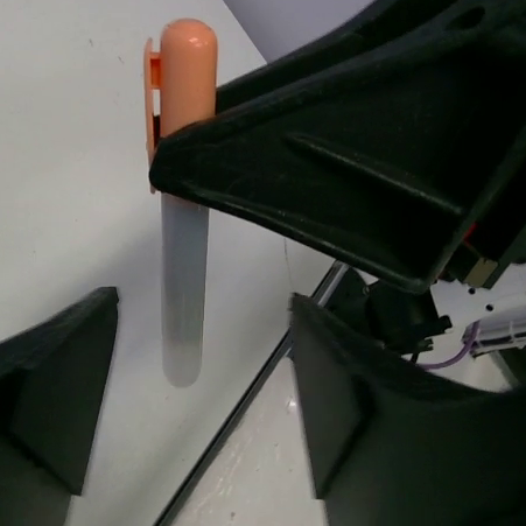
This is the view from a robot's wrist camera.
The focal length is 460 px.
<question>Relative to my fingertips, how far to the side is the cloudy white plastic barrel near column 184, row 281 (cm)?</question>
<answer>0.4 cm left.</answer>
